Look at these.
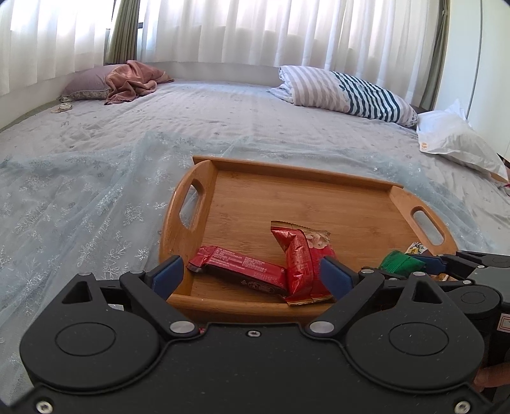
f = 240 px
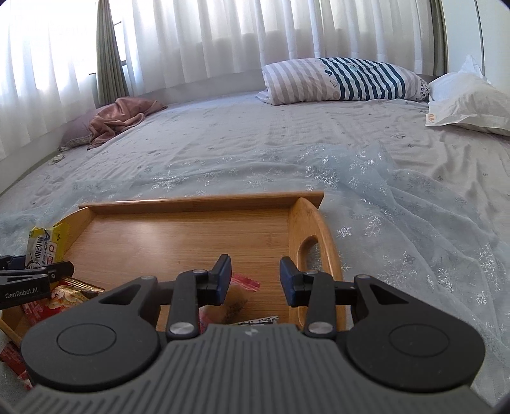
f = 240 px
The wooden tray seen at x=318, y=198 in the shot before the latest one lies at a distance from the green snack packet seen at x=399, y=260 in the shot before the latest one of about 15.9 cm.
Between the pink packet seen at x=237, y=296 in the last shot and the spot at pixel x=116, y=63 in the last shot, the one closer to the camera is the pink packet seen at x=237, y=296 in the last shot.
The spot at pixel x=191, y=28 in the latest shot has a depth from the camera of 119.1 cm.
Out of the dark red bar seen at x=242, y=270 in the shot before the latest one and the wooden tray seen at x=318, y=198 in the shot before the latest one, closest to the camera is the dark red bar.
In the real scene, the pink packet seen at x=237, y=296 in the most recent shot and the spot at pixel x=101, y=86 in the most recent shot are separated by 165.8 cm, point to point.
